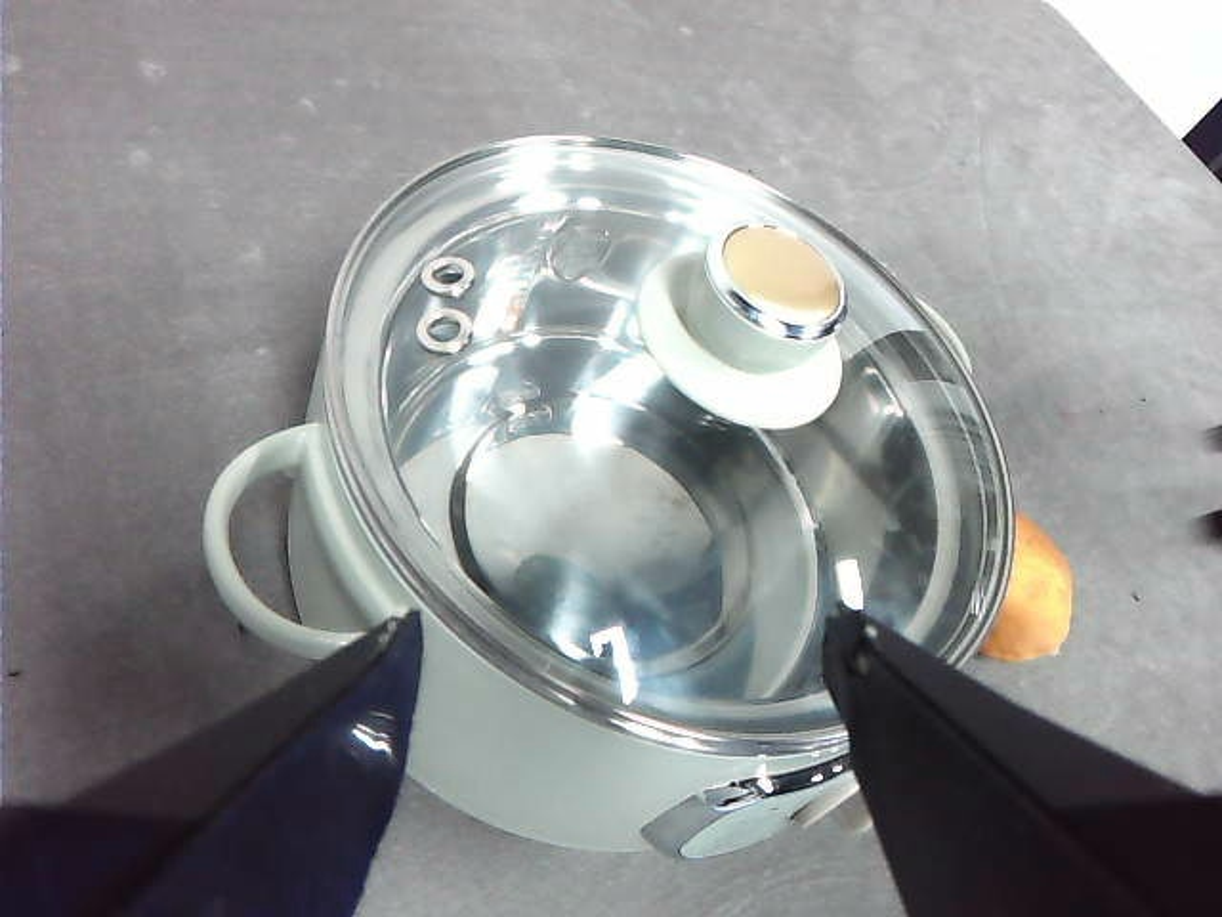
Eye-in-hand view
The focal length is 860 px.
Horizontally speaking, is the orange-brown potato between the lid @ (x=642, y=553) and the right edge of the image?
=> Yes
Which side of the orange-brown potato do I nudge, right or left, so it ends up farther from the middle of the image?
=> Left
